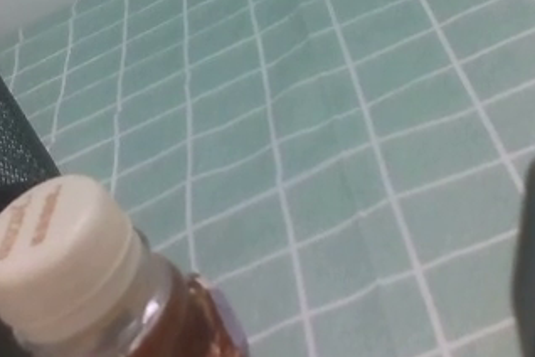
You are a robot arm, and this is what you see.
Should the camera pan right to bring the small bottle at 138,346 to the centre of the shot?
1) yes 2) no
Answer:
2) no
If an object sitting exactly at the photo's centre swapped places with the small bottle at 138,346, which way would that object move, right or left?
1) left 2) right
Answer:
1) left
